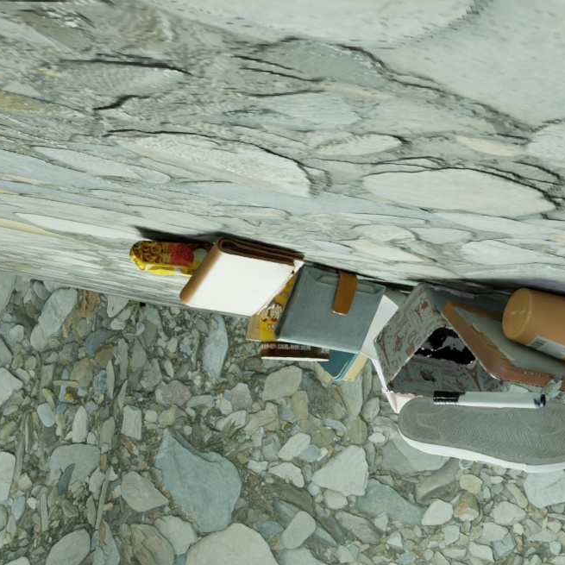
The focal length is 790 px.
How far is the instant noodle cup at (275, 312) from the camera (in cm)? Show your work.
Opposite edges: (293, 276), (293, 360)
Real span ≈ 11.4 cm
Span in pixels = 360 - 276 = 84 px
Depth = focal length × real span / span in pixels = 790 × 11.4 / 84 = 107.2 cm
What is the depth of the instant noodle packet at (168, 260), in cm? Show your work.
Opposite edges: (129, 252), (205, 258)
Real span ≈ 9.4 cm
Span in pixels = √((205 - 129)² + (258 - 252)²) = 76 px
Depth = focal length × real span / span in pixels = 790 × 9.4 / 76 = 97.7 cm
